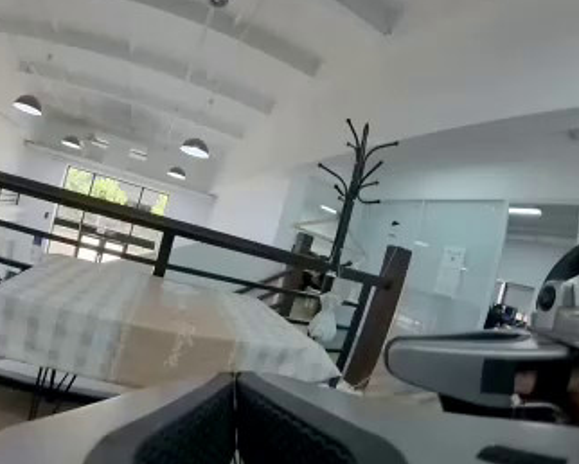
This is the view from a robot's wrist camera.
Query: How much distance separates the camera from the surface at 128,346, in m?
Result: 0.622 metres from the camera.
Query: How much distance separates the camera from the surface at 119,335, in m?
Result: 0.611 metres from the camera.
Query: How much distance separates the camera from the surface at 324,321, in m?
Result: 1.266 metres from the camera.
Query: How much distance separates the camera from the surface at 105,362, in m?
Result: 0.590 metres from the camera.
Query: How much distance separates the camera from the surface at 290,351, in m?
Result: 0.872 metres from the camera.
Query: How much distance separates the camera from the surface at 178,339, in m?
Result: 0.691 metres from the camera.
